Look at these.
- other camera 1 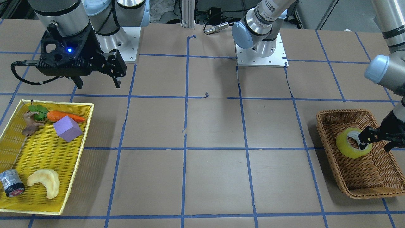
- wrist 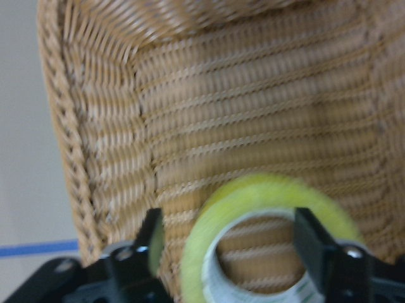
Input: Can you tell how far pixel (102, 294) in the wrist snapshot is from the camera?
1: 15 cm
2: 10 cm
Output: 2
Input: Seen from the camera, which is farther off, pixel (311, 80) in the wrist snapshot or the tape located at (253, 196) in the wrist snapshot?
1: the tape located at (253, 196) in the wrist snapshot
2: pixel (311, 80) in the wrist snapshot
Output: 2
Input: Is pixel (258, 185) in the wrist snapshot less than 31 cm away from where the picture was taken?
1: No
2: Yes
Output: 2
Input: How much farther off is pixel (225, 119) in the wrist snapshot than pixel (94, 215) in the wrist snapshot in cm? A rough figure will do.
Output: 4 cm.
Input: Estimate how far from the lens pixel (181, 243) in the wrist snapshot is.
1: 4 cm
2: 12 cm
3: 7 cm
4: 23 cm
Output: 4
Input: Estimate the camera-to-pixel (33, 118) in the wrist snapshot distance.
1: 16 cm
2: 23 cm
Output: 2
